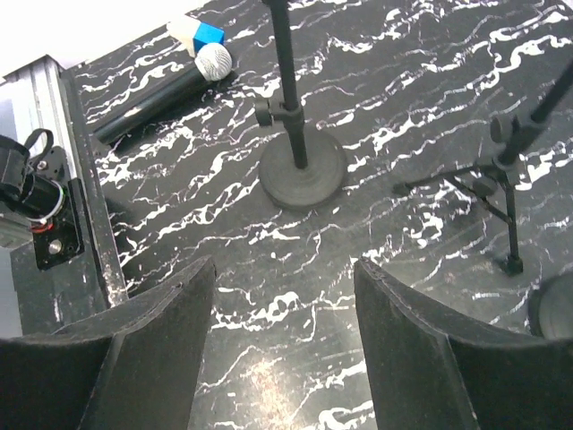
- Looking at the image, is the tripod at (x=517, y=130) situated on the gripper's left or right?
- right
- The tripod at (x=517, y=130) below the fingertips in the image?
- no
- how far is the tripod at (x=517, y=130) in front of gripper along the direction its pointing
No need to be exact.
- approximately 14 cm
